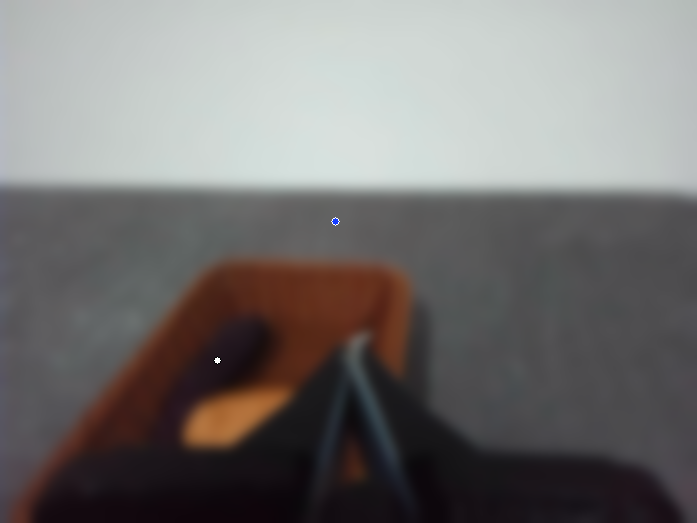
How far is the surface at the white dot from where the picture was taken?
Approximately 37.1 cm
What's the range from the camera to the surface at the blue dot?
Approximately 68.4 cm
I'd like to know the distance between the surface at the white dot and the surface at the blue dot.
Approximately 34.7 cm
